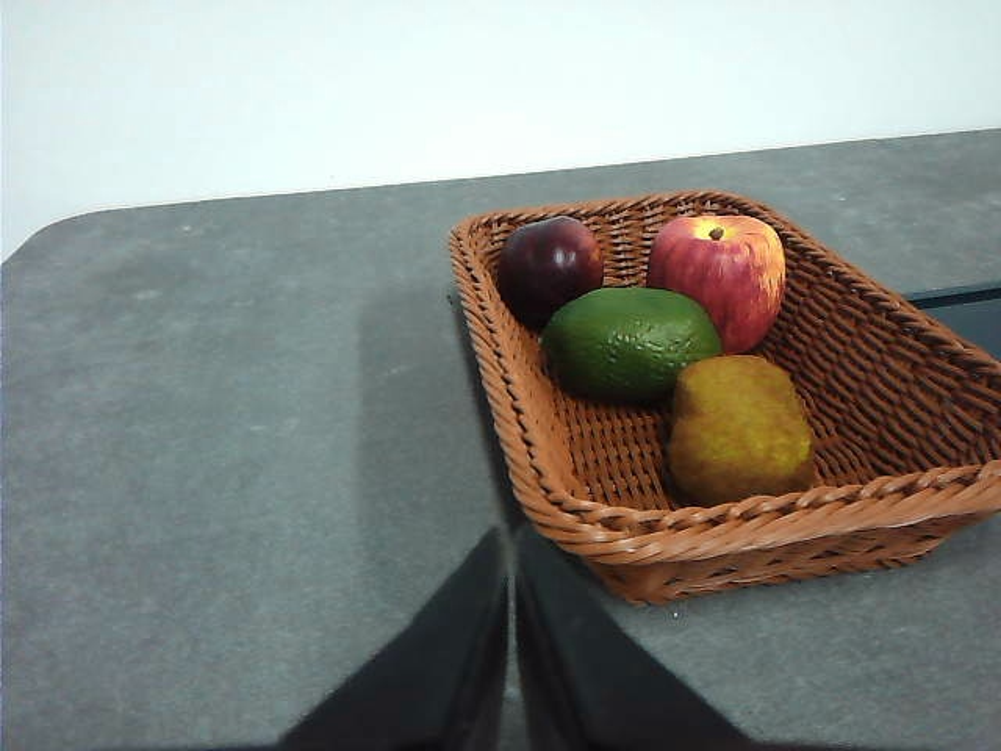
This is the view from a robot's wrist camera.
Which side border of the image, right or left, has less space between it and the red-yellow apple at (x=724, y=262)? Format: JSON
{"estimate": "right"}

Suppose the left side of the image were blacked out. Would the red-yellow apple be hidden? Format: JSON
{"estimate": "no"}

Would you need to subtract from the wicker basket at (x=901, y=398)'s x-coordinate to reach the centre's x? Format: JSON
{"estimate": "yes"}

